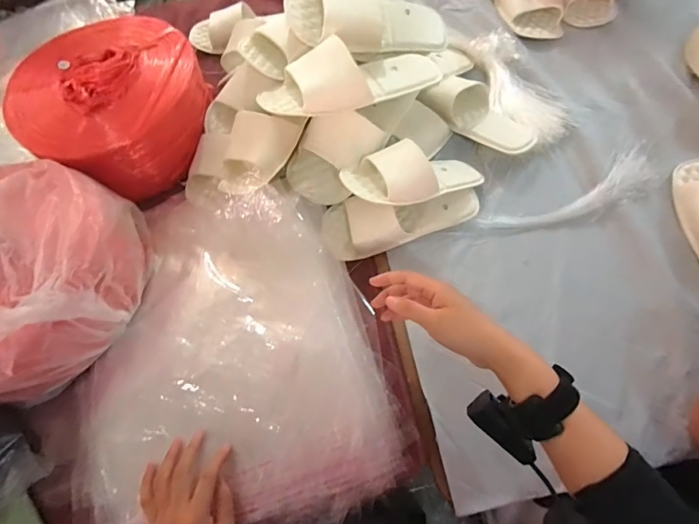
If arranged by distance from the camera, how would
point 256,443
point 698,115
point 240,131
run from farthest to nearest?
point 698,115
point 240,131
point 256,443

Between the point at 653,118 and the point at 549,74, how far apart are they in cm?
17.8

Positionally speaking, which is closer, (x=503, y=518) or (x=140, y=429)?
(x=140, y=429)

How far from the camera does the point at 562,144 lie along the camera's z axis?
63.8 cm

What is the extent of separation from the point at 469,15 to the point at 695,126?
1.420 ft

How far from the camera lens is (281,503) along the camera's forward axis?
1.500 ft

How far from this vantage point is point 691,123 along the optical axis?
0.62 m

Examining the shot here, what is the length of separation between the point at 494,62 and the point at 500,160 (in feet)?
0.65

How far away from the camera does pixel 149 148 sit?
1.869 ft

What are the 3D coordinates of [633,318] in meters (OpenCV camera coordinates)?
(0.359, 0.071, 0.508)

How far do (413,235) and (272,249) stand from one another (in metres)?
0.20

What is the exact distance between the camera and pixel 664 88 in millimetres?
659

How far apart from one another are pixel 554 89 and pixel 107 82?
2.315ft

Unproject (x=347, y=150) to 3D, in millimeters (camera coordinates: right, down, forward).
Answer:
(-2, -158, 560)

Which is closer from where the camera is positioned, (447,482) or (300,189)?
(447,482)

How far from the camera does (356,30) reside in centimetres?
55.2

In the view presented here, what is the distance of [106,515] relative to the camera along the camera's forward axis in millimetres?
441

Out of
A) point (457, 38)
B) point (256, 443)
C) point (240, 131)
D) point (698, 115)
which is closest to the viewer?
point (256, 443)

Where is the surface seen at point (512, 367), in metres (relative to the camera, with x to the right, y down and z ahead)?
(0.144, 0.094, 0.357)

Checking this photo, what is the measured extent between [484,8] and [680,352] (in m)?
0.68

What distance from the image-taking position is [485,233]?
1.922ft

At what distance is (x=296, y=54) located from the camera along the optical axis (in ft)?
1.84
